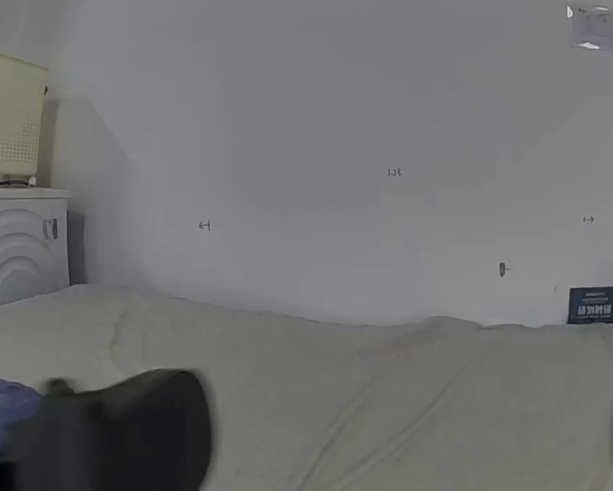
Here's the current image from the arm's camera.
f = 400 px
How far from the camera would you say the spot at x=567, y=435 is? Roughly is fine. ~498 mm
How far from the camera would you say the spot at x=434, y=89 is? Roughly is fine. ~1109 mm
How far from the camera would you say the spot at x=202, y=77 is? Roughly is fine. ~1358 mm
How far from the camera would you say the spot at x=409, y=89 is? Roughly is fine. ~1134 mm
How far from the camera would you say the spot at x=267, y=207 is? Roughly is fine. ~1316 mm
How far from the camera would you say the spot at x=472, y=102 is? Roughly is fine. ~1077 mm
